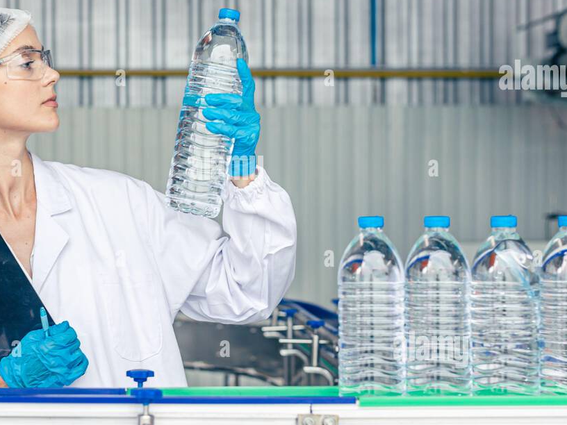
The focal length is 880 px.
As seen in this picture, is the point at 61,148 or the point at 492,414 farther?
the point at 61,148

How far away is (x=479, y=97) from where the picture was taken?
6.18 m

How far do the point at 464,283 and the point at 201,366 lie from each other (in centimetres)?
208

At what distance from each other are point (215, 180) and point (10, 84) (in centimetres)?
51

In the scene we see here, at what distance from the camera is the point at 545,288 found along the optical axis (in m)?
1.39

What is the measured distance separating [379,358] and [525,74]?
4.94 meters

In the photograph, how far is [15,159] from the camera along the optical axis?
1.84 metres

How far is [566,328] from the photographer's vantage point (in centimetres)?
139

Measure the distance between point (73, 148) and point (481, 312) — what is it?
15.7ft

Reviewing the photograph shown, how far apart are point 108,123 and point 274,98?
1.14 metres

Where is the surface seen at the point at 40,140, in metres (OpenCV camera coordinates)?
(-1.62, -0.48, 5.76)

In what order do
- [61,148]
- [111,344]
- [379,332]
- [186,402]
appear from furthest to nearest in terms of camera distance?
[61,148] → [111,344] → [379,332] → [186,402]

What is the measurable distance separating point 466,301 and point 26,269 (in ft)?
2.89

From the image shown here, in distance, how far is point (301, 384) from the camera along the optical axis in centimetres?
317

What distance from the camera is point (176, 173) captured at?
74.8 inches

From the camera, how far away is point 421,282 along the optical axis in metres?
1.47

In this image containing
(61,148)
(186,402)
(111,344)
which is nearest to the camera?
(186,402)

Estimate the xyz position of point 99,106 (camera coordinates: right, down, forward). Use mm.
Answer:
(-1236, -713, 5833)

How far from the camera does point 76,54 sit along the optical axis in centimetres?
585

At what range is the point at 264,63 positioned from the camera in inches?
236

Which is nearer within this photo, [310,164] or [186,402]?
[186,402]

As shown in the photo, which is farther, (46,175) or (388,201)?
(388,201)

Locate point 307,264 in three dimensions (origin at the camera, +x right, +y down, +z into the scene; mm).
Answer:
(162, 357, 6013)
